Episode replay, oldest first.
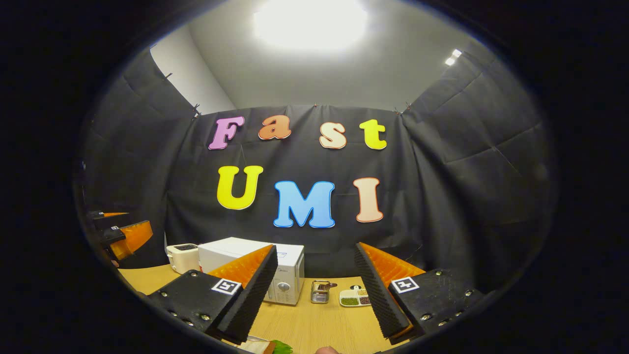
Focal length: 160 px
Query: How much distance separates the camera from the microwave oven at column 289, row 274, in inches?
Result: 16.8
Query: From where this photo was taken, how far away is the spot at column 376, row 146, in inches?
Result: 38.9
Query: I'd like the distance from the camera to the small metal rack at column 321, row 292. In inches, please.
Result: 17.7
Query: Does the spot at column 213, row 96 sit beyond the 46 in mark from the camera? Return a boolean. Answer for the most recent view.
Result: true
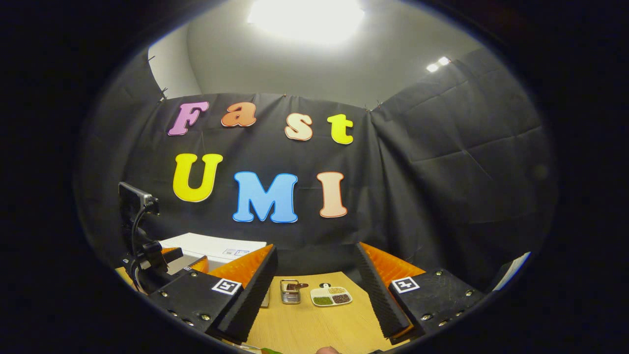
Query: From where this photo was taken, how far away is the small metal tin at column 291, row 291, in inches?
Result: 16.7
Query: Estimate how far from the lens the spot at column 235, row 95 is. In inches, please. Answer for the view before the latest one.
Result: 84.4
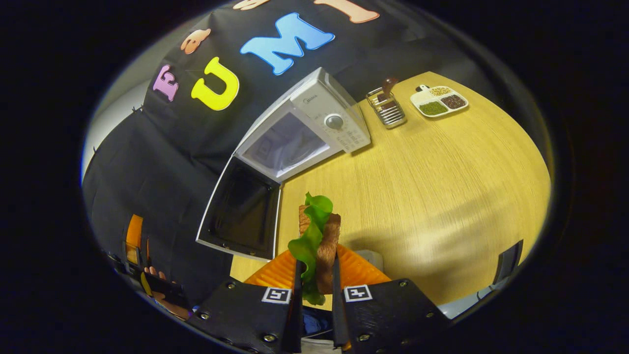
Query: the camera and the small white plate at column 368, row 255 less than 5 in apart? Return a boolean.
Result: false
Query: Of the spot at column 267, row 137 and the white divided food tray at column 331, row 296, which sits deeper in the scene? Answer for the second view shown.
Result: spot at column 267, row 137
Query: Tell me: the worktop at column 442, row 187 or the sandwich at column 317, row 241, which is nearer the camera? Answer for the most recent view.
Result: sandwich
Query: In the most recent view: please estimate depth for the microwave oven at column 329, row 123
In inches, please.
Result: 13.5
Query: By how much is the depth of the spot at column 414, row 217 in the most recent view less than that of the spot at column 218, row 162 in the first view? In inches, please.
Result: 27.4
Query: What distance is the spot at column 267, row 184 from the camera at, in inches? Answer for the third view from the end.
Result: 35.4
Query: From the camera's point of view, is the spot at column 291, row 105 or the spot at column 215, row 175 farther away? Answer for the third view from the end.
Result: spot at column 291, row 105
